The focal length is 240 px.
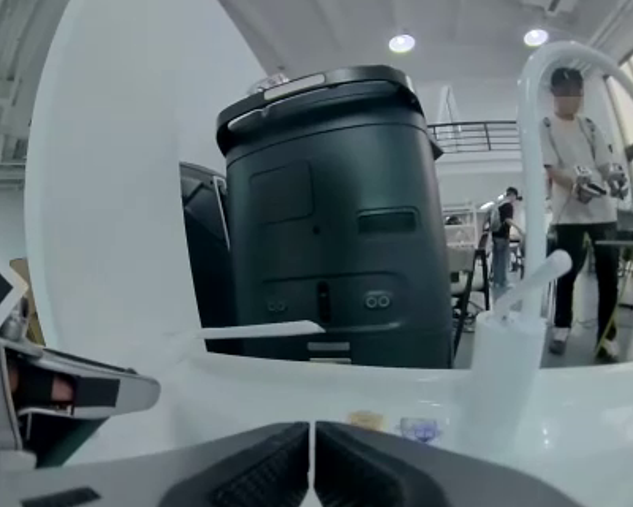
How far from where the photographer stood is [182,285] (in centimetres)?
39.9

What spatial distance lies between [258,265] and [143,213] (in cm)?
27.3

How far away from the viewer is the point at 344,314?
489mm

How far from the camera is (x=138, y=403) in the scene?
0.399 feet

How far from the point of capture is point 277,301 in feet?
1.762

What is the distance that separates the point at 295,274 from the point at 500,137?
5.973 m

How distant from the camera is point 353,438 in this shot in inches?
2.90

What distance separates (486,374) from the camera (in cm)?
14.5

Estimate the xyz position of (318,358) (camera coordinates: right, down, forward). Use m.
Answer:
(0.006, 0.237, 0.503)

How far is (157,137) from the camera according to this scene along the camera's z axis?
376 mm

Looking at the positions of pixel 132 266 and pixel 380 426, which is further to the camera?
pixel 132 266

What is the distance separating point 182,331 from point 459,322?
130.6 cm

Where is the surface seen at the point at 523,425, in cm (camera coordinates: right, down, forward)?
(16.6, 12.6, 12.1)

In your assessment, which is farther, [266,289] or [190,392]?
[266,289]

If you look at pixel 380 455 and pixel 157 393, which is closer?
pixel 380 455

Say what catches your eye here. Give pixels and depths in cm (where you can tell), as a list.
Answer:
- white bottle [504,354]: 13.5 cm
- curved white faucet [534,146]

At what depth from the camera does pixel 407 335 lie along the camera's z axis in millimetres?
460

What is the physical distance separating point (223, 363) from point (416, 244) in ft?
1.370
